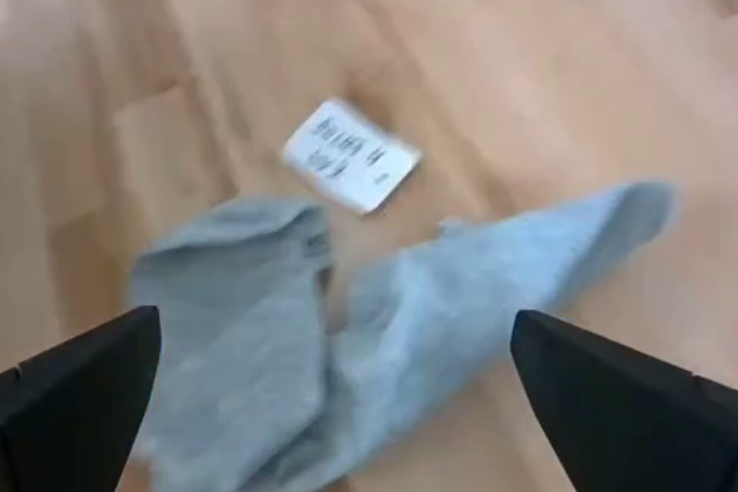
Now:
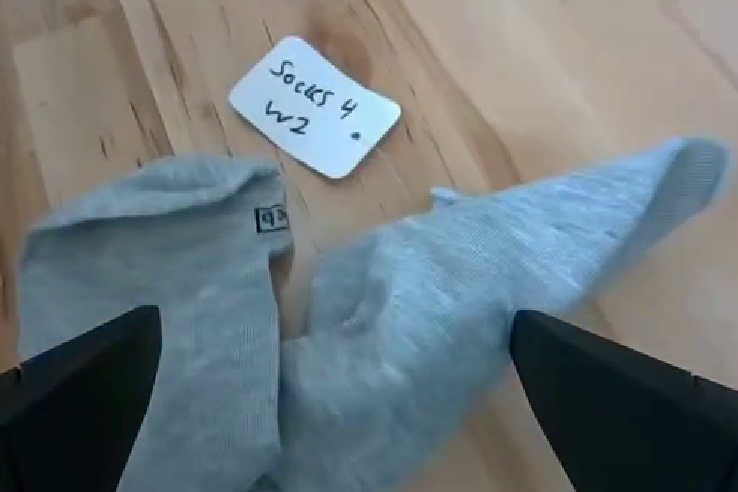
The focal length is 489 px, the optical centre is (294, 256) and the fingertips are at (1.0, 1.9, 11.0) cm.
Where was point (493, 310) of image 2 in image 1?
[484, 310]
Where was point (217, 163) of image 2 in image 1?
[273, 202]
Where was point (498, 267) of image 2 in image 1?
[488, 278]
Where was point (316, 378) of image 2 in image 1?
[353, 361]
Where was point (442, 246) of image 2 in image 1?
[445, 264]
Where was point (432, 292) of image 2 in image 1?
[435, 298]
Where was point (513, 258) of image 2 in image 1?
[500, 271]
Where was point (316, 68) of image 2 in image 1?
[350, 124]
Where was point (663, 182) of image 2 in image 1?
[617, 212]
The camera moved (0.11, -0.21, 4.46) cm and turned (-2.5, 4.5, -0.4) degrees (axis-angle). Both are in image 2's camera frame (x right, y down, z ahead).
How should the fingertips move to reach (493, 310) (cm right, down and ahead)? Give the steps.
Match in image 1: (484, 310)
Lens distortion: small
With the camera's turn undone = (484, 310) rotated by (2.5, -4.5, 0.4) degrees = (440, 288)
Shift in x = 440 - 493 = -53 px
Pixels from centre = 440 - 294 = 146 px
Depth = (focal length * move right - pixels from centre * move ahead) / shift = (489 * 0.11 - 146 * 4.46) / (-53) = (53.79 - 651.16) / (-53) = -597.37 / (-53) = 11.3 cm
Right of the camera = (x - centre x) * depth / focal length = (493 - 294) * 11.3 / 489 = 4.6 cm
Down from the camera = (y - centre y) * depth / focal length = (310 - 256) * 11.3 / 489 = 1.2 cm
Offset = (right, down, depth) - fingertips = (4.6, 1.2, 11.3) - (1.0, 1.9, 11.0) = (3.6, -0.7, 0.3) cm
If I closed now, would that point be between the fingertips? maybe
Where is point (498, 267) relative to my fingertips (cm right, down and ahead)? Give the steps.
Match in image 1: (488, 278)
Lens distortion: small
With the camera's turn undone = (488, 278) rotated by (2.5, -4.5, 0.4) degrees = (445, 258)
Shift in x = 445 - 498 = -53 px
Pixels from centre = 445 - 294 = 151 px
Depth = (focal length * move right - pixels from centre * move ahead) / shift = (489 * 0.11 - 151 * 4.46) / (-53) = (53.79 - 673.46) / (-53) = -619.67 / (-53) = 11.7 cm
Right of the camera = (x - centre x) * depth / focal length = (498 - 294) * 11.7 / 489 = 4.9 cm
Down from the camera = (y - centre y) * depth / focal length = (267 - 256) * 11.7 / 489 = 0.3 cm
Offset = (right, down, depth) - fingertips = (4.9, 0.3, 11.7) - (1.0, 1.9, 11.0) = (3.9, -1.6, 0.7) cm
If I closed now, would that point be between the fingertips? maybe
